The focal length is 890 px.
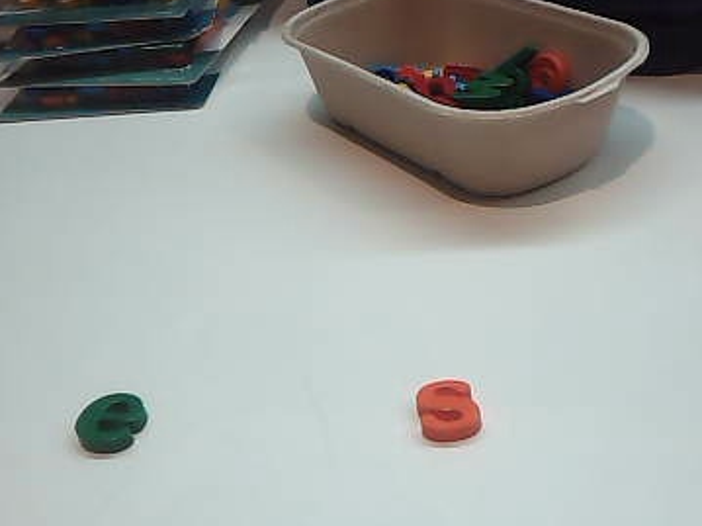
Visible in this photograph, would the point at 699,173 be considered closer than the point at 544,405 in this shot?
No

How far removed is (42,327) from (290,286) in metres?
0.101

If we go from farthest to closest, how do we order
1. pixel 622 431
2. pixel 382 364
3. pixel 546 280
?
pixel 546 280
pixel 382 364
pixel 622 431

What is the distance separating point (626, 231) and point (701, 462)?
128 millimetres

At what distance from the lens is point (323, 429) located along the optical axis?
29.2 cm

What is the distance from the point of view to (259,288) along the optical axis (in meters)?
0.365

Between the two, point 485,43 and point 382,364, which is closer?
point 382,364

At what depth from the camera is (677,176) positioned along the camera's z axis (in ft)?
1.294

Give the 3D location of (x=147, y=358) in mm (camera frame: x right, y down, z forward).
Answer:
(-77, 36, 335)

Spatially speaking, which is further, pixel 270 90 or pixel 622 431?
pixel 270 90

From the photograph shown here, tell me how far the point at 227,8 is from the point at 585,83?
0.276 meters

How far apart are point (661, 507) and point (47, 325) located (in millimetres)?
244

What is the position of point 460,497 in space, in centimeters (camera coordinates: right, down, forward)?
(3.3, 7.0, 26.0)

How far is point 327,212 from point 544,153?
0.101m

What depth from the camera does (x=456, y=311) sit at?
335 mm

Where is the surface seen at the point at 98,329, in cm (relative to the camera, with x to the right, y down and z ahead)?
(-10.0, 2.7, 35.5)

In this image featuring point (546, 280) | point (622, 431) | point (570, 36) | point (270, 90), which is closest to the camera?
point (622, 431)

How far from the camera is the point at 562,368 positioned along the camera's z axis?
0.988 feet

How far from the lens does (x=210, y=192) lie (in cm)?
43.8

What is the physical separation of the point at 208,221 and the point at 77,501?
0.166m

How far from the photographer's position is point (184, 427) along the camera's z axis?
30.2 centimetres

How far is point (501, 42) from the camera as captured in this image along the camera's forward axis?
479 millimetres

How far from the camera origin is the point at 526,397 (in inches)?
11.48
